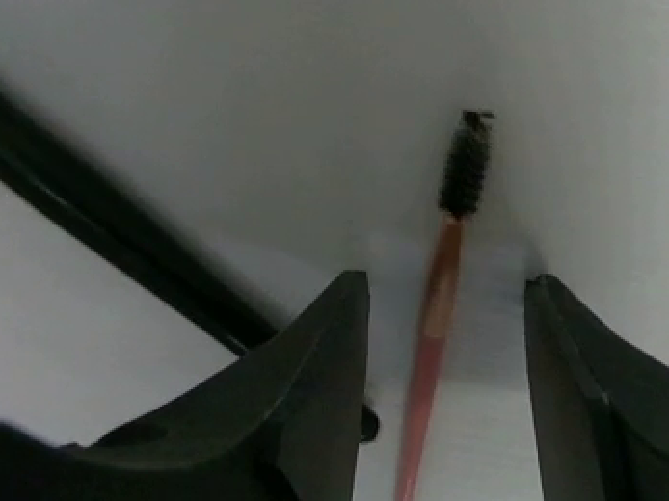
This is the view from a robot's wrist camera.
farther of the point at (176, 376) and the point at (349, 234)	point at (176, 376)
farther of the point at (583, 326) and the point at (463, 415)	point at (463, 415)
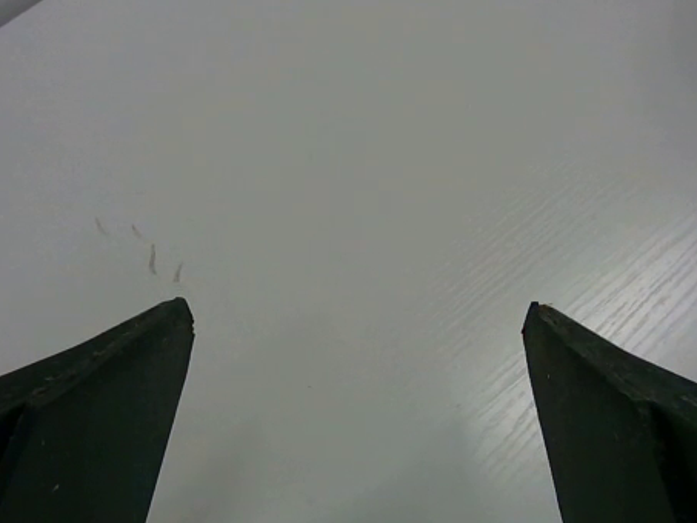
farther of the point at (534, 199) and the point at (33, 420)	point at (534, 199)
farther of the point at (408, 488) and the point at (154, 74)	point at (154, 74)
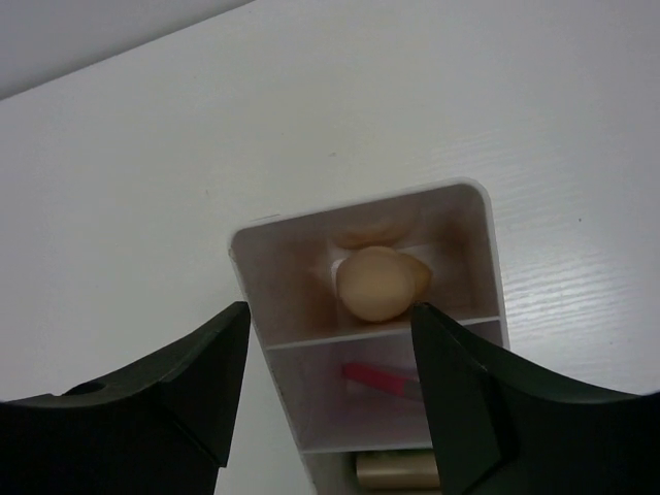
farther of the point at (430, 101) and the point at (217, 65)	point at (217, 65)
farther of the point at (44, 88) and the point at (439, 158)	point at (44, 88)
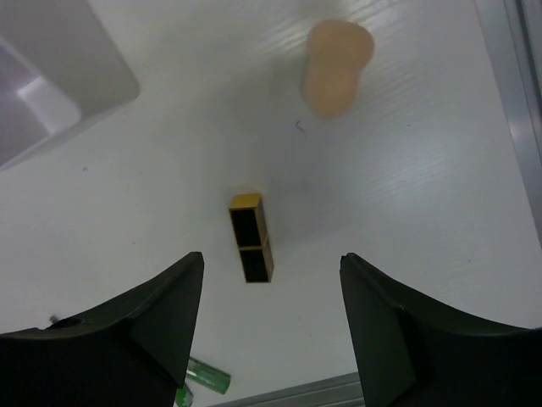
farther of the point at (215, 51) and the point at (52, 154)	point at (52, 154)
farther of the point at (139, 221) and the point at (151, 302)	point at (139, 221)
